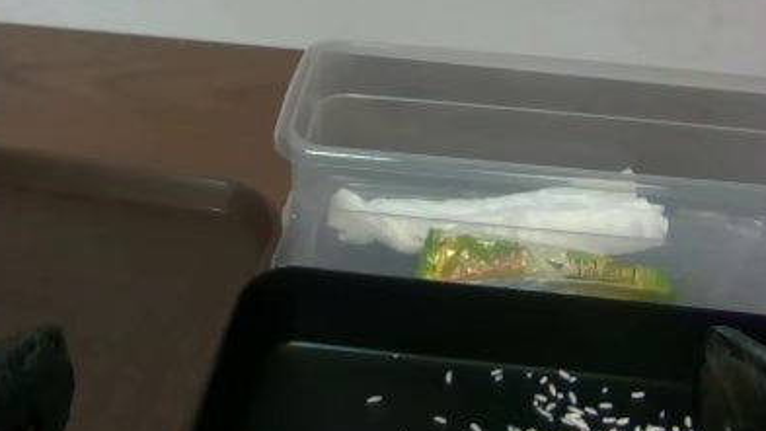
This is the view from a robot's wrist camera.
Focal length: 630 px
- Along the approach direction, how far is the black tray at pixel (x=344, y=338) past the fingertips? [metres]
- 0.17 meters
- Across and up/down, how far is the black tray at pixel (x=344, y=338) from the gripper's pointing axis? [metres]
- 0.02 meters to the left, 0.14 meters down
